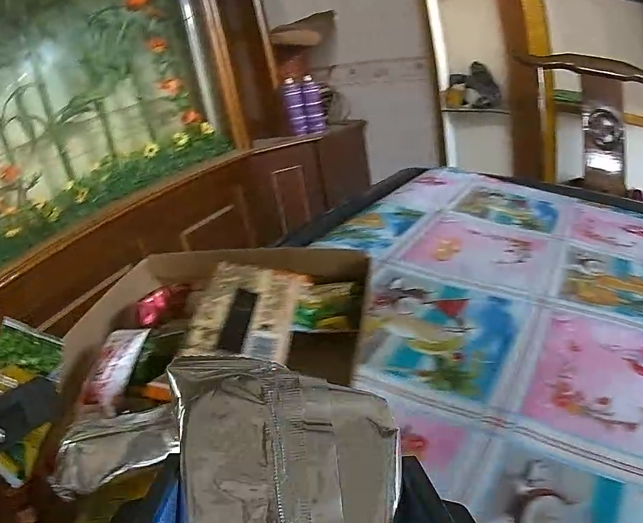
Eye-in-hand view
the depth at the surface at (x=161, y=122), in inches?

46.7 in.

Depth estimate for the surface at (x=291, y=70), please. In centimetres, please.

156.5 cm.

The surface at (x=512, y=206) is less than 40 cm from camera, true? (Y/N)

N.

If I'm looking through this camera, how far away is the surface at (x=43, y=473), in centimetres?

16.6 cm.

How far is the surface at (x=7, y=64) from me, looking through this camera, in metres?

0.737 m.

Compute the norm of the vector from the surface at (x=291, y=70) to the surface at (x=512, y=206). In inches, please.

51.5 in.

